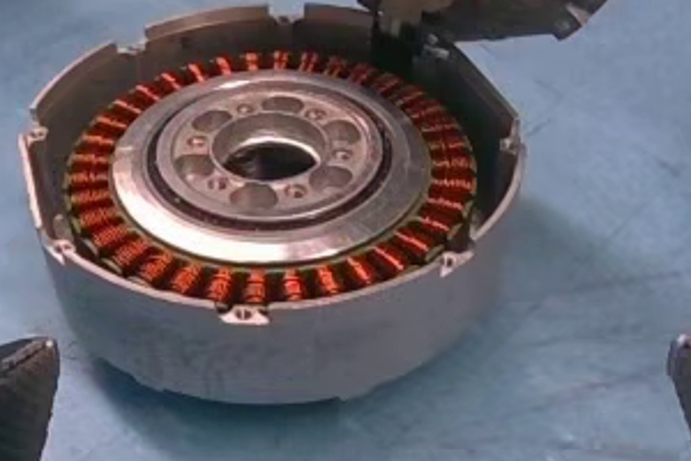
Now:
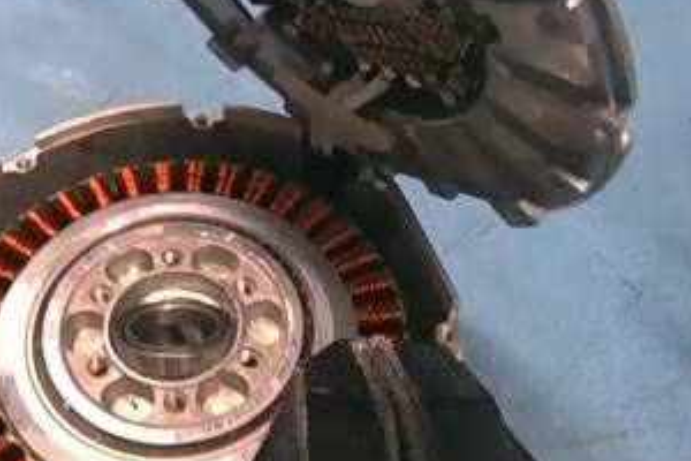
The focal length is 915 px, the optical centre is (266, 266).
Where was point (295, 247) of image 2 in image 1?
[372, 100]
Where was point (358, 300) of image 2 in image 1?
[428, 136]
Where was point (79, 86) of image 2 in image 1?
hidden
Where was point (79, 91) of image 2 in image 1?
hidden
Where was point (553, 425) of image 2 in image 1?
[611, 268]
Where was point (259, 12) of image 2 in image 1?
out of view
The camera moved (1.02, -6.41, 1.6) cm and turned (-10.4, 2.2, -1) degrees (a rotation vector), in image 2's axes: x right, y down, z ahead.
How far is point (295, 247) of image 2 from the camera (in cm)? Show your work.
Match in image 1: (372, 100)
Lens distortion: small
Without the rotation = (372, 100) rotated by (10.4, -2.2, 1) degrees = (345, -77)
Parallax in y = -77 − 247 = -324 px
Pixels from centre = -77 − 266 = -343 px
Depth = (focal length × move down − pixels from centre × move ahead) ÷ parallax = (915 × (-6.41) − (-343) × 1.6) ÷ (-324) = (-5865.15 − (-548.8)) ÷ (-324) = -5316.35 ÷ (-324) = 16.4 cm
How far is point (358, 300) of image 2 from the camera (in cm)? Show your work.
Match in image 1: (428, 136)
Lens distortion: small
Without the rotation = (428, 136) rotated by (10.4, -2.2, 1) degrees = (402, -36)
Parallax in y = -36 − 300 = -336 px
Pixels from centre = -36 − 266 = -302 px
Depth = (focal length × move down − pixels from centre × move ahead) ÷ parallax = (915 × (-6.41) − (-302) × 1.6) ÷ (-336) = (-5865.15 − (-483.2)) ÷ (-336) = -5381.95 ÷ (-336) = 16.0 cm
